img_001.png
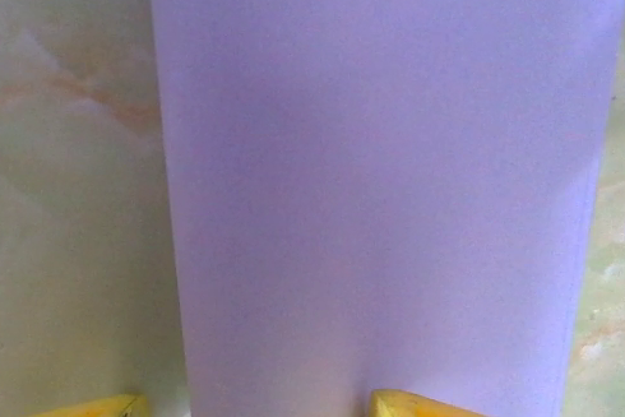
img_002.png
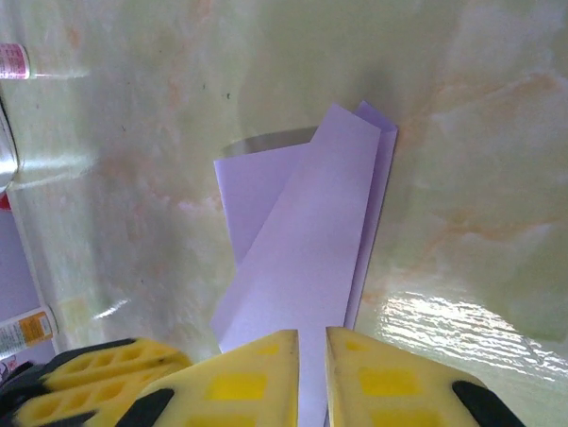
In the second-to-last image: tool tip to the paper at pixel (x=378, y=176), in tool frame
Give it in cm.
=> 2.1 cm right, 3.7 cm up, 1.3 cm forward.
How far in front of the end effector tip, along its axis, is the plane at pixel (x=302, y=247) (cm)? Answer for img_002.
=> Approx. 5.0 cm.
